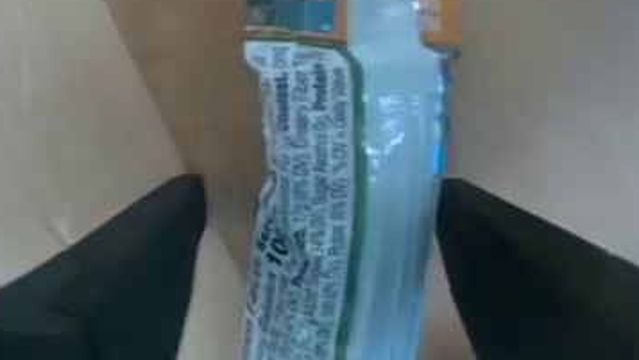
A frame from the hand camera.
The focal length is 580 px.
(1) Tell me how far the end effector's fingertips are from the silver-white granola bar. Reply in plain English.
Solution: 3.2 centimetres from the fingertips.
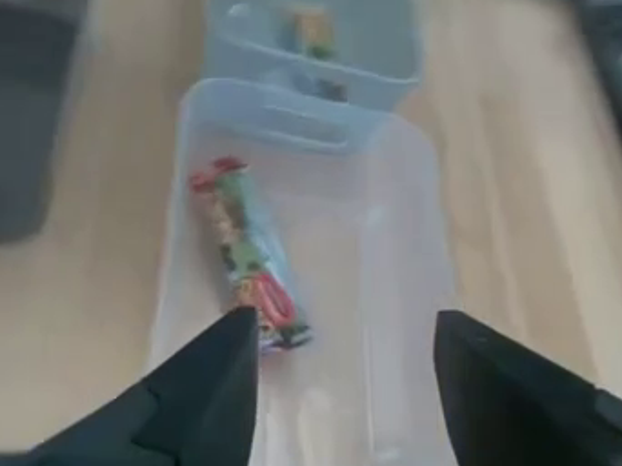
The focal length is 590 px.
(2) Tell me how far the end effector's fingertips are from the small bar @ (x=310, y=30). Reply in plain English.
Solution: 38.5 centimetres from the fingertips.
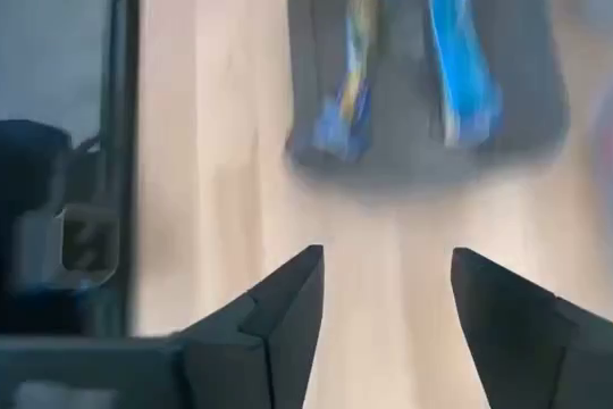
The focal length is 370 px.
(3) Tell me how far the end effector's fingertips are from the dark bin @ (x=421, y=91). Reply in plain English.
Solution: 18.3 centimetres from the fingertips.
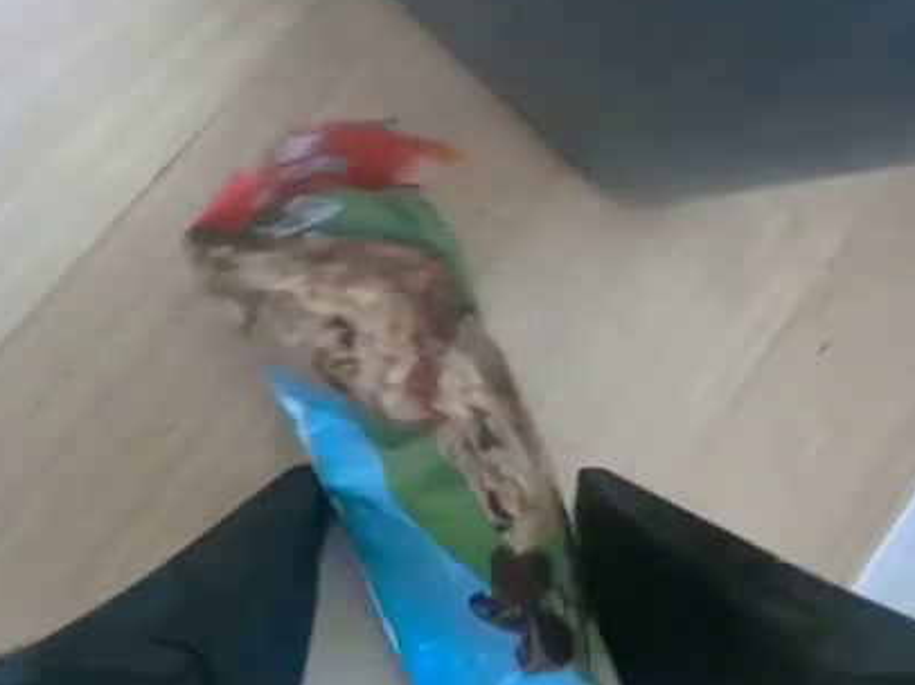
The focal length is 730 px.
(4) Tell me how far the end effector's fingertips are from the wrapper @ (x=440, y=553). Reply in plain English.
Solution: 2.0 centimetres from the fingertips.
